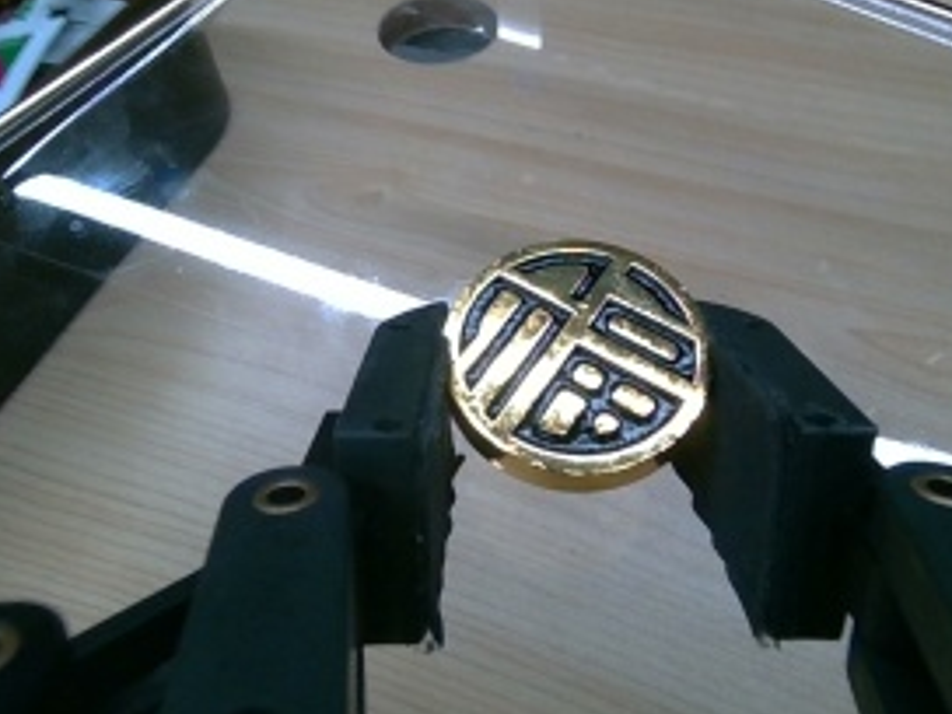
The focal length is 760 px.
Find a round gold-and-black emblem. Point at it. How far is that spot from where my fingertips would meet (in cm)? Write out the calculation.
Where the fingertips would meet: at (563, 352), depth ≈ 11.2 cm
Round gold-and-black emblem: at (572, 330), depth ≈ 9.4 cm
Ahead = object depth − fingertip depth = 9.4 − 11.2 = -1.8 cm
Right of the fingertips ≈ 0.0 cm
Down from the fingertips ≈ -0.4 cm
Total distance = √(ahead² + right² + down²) = √((-1.8)² + 0.0² + (-0.4)²) = 1.8 cm
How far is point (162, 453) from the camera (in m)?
0.205
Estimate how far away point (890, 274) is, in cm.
23.3
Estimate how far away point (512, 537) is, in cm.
18.8
